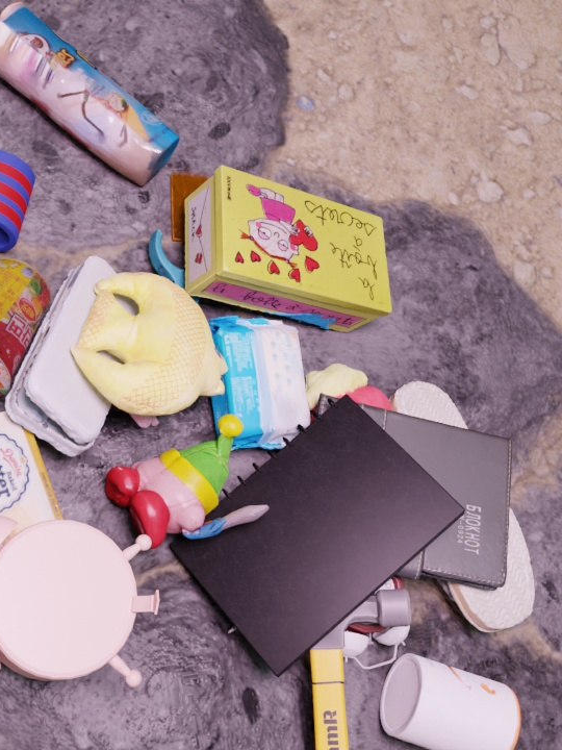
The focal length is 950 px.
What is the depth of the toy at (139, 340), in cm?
91.9
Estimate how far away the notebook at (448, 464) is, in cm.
95.9
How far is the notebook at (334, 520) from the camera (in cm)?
91.2
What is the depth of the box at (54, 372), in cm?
93.1
